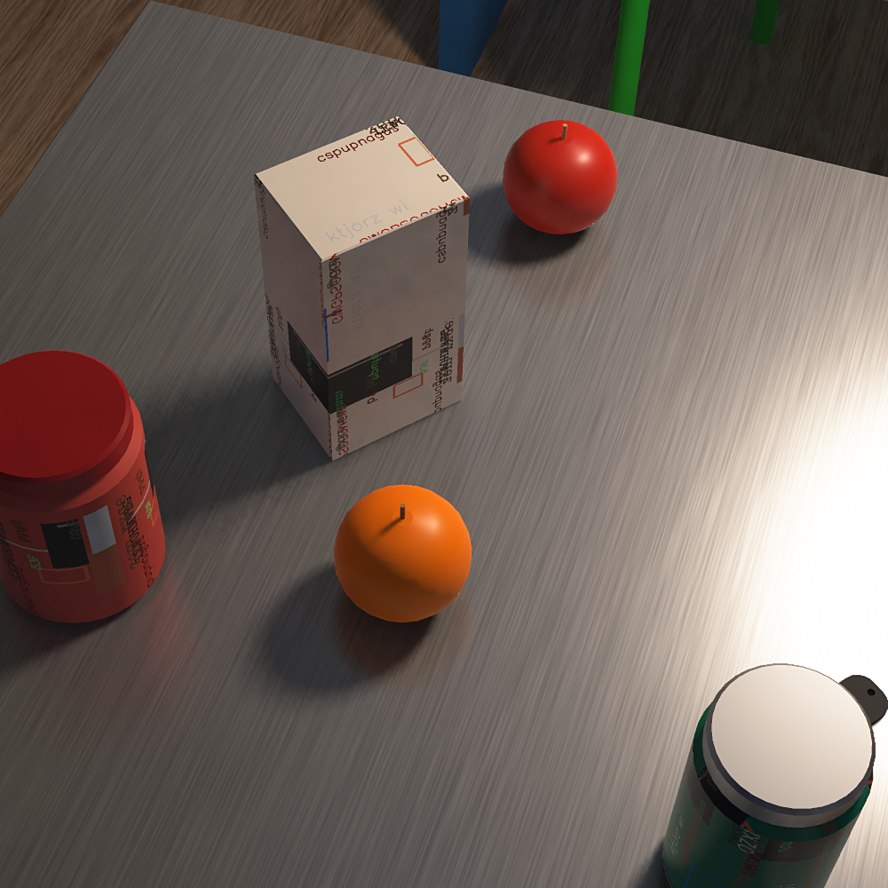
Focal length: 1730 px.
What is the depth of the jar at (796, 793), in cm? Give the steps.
Real span ≈ 7.2 cm
Opposite edges: (687, 762), (860, 812)
Apparent span = √((860 − 687)² + (812 − 762)²) = 180 px
Distance from the camera = focal length × real span / apparent span = 1730 × 7.2 / 180 = 69.2 cm
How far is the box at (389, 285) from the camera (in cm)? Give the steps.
Real span ≈ 10.8 cm
Opposite edges: (266, 298), (466, 278)
Apparent span = √((466 − 266)² + (298 − 278)²) = 201 px
Distance from the camera = focal length × real span / apparent span = 1730 × 10.8 / 201 = 93.0 cm
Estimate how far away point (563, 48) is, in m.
2.155
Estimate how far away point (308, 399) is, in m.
0.933
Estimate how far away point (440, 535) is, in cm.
84.5
